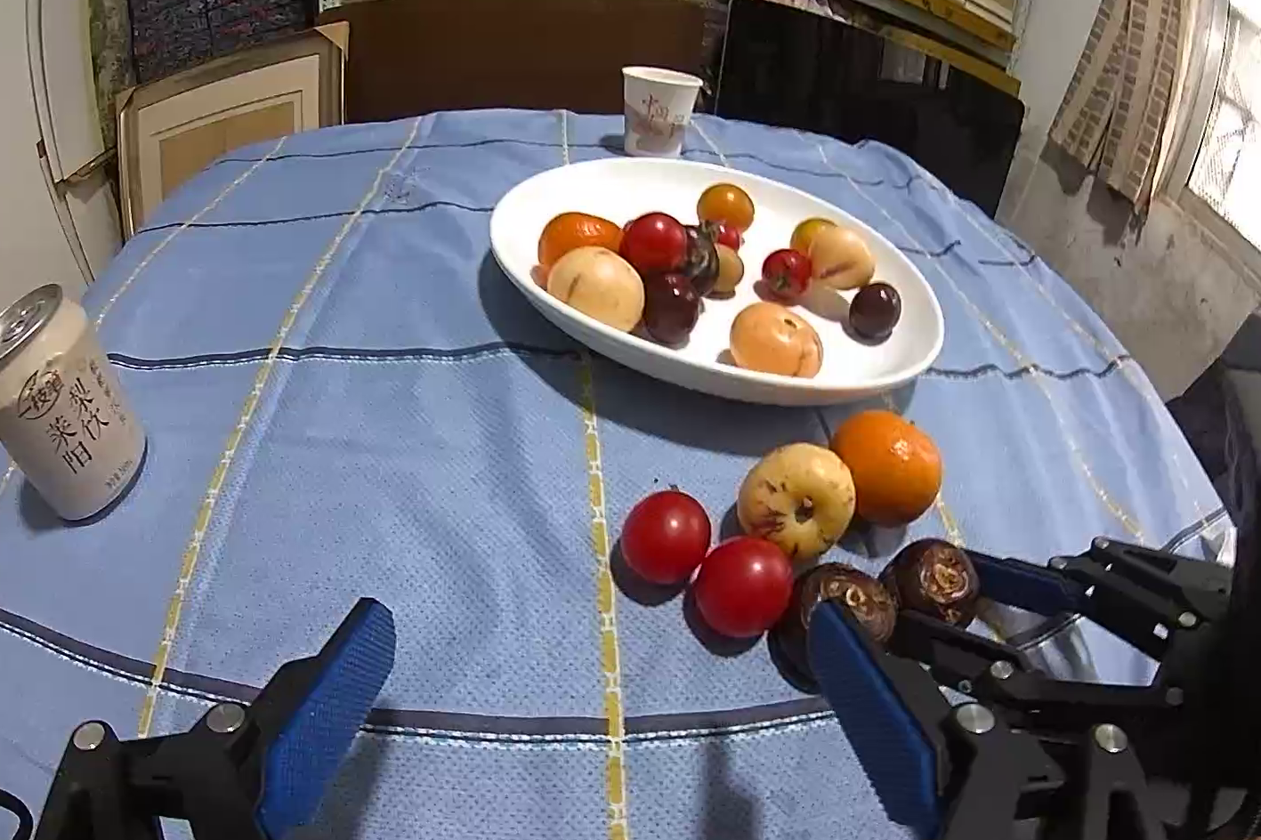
How wide does the red tomato at (664, 544) measure? No need to be exact. Reply in plain English.
Answer: About 1 in, judging by the image.
Say the depth of the white paper cup. No need to be exact. Reply in plain English.
Answer: Depth: 16 in.
Between the dark maroon fruit at (877, 302) and the red tomato at (664, 544), which is further from where the shot was taken? Reply in plain English.
Answer: The dark maroon fruit is deeper.
